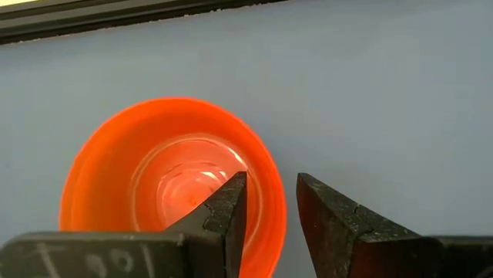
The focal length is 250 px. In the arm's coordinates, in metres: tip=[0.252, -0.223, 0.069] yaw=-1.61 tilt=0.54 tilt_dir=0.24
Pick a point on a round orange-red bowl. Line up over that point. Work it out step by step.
Round orange-red bowl: pixel (163, 154)
Where the gripper would land: (280, 182)
Offset right in the image ≈ -0.071 m
Offset up in the image ≈ 0.017 m
Image right, in the arm's axes = (cos(yaw), sin(yaw)) = (cos(-1.61), sin(-1.61)) = (-0.039, -0.999)
Image up, in the arm's axes = (-sin(yaw), cos(yaw)) = (0.999, -0.039)
Move = offset right × image right + offset up × image up = -0.071 × (-0.039, -0.999) + 0.017 × (0.999, -0.039) = (0.020, 0.070) m
New position = tip + move = (0.252, -0.223) + (0.020, 0.070) = (0.272, -0.153) m
Distance to move = √(0.020² + 0.070²) = 0.073 m
Lined up to begin with (within 0.02 m)? 0.073 ≥ 0.02, so no
